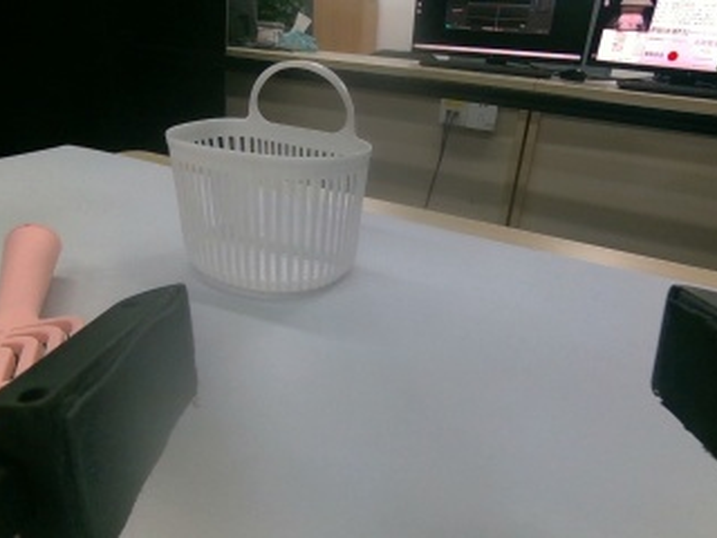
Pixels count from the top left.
Q: In this photo, does pixel x=50, y=59 lie less than 200 cm from the point the shot was taken from?
A: yes
Q: Tell me if pixel x=370, y=184 is farther away than pixel x=48, y=232.
A: yes
Q: Is the camera more than 49 cm away from pixel x=610, y=283?
A: no
Q: Length of the straight line joining pixel x=541, y=108 and pixel x=536, y=205?
A: It comes to 45 cm.
Q: Checking: how far is pixel x=50, y=59 from pixel x=84, y=196?
A: Straight line: 126 cm.
Q: camera distance: pixel x=536, y=205 less than pixel x=84, y=196?
A: no
Q: Let me check the distance from pixel x=48, y=232 to pixel x=610, y=283.
A: approx 39 cm
Q: From the camera, how far is pixel x=541, y=108?
A: 111 cm.
